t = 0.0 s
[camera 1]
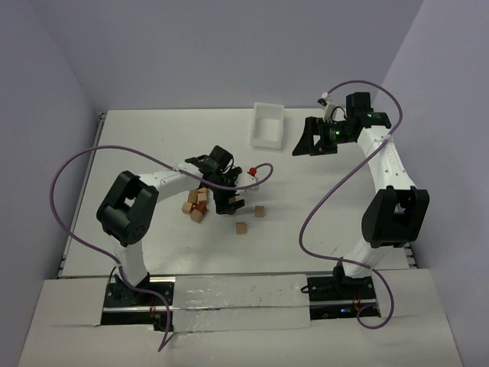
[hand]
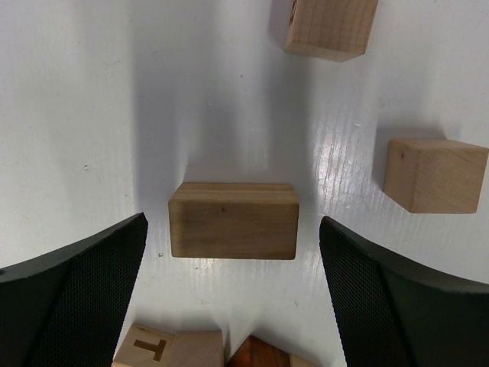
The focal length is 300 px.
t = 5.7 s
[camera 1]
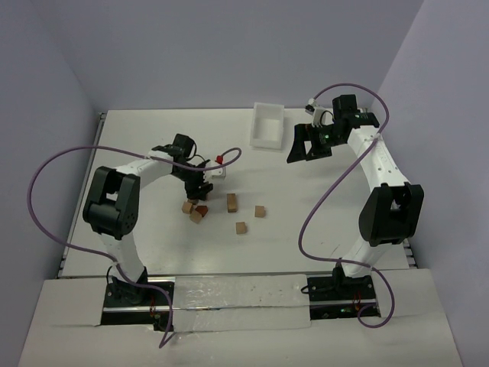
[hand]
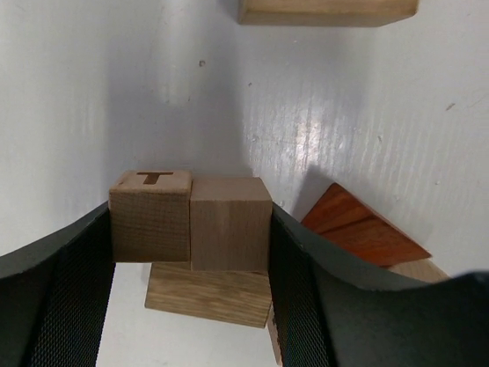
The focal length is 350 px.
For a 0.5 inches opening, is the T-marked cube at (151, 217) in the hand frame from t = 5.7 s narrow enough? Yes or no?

No.

